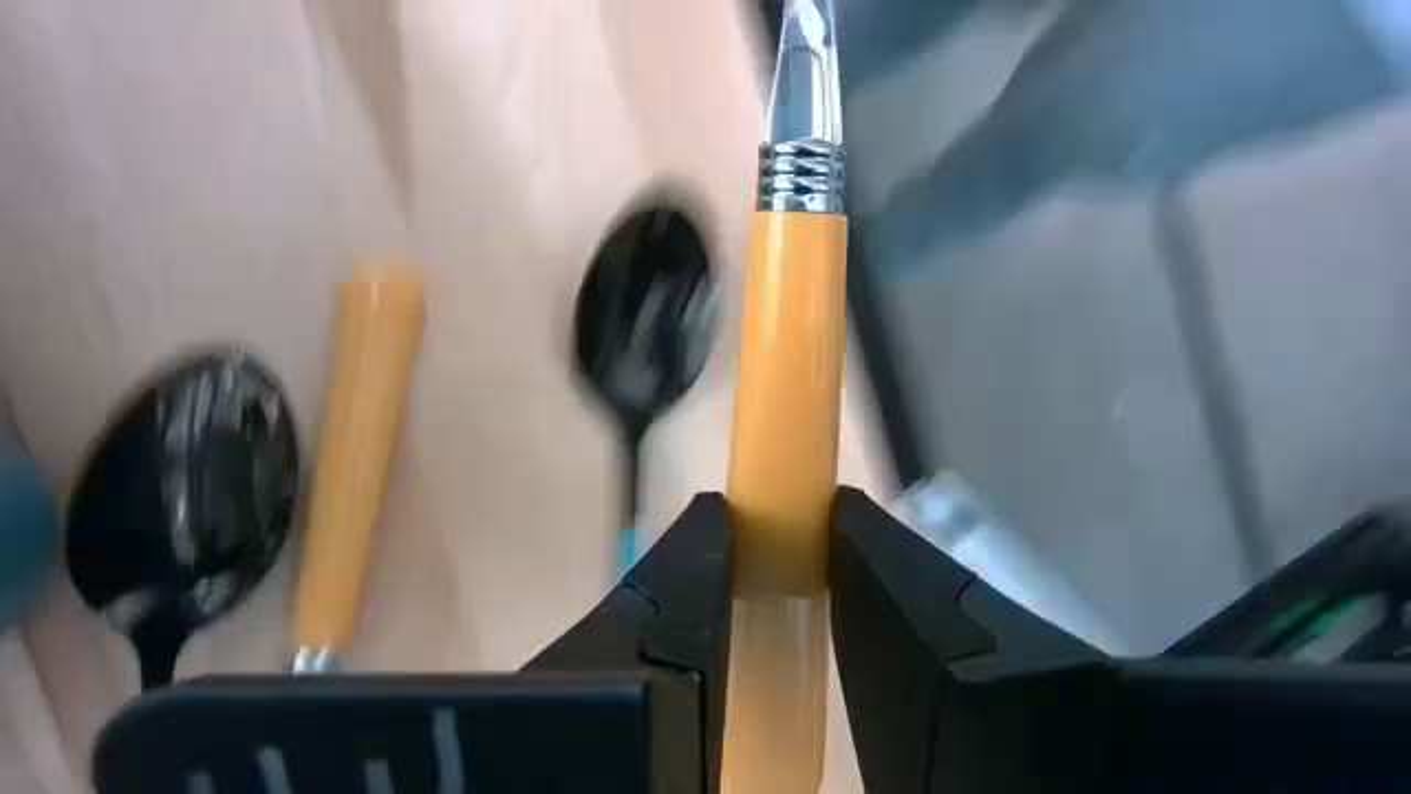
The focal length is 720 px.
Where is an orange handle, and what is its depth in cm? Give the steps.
Location: (353, 464)
Edge pixels: (316, 460), (388, 473)
Span in the image = √((388 - 316)² + (473 - 460)²) = 73 px
Actual span ≈ 1.7 cm
Distance from the camera = focal length · actual span / span in the image = 720 · 1.7 / 73 = 16.8 cm
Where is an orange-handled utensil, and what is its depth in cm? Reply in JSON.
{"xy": [794, 329], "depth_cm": 9.9}
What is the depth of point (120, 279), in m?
0.17
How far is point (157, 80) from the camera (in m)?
0.17
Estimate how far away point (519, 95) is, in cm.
20.4
